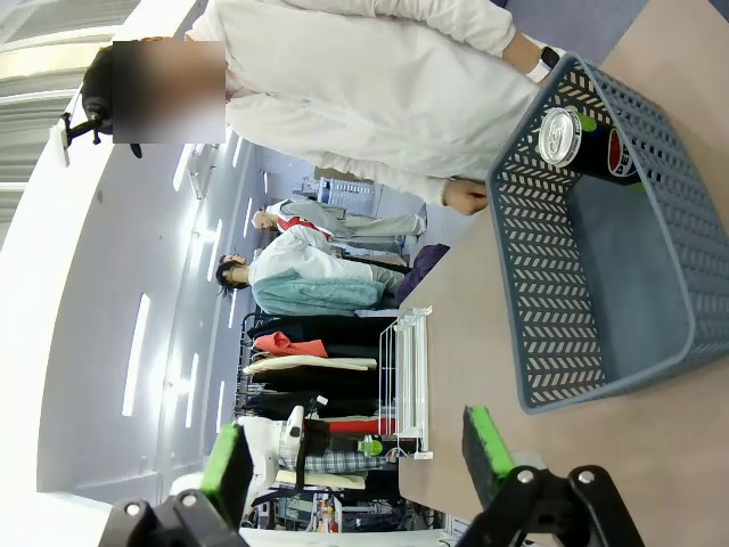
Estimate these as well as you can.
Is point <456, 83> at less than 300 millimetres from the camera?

no

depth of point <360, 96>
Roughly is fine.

657 millimetres

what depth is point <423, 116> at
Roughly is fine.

670 millimetres

